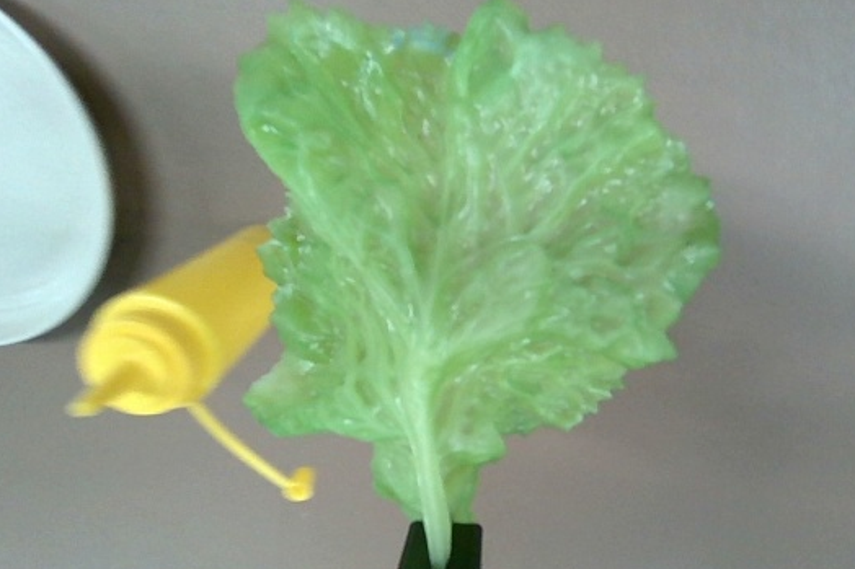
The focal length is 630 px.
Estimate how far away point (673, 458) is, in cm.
40.1
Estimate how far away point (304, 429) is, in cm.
17.1
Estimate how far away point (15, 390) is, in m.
0.39
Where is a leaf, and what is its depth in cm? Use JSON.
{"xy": [472, 256], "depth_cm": 15.5}
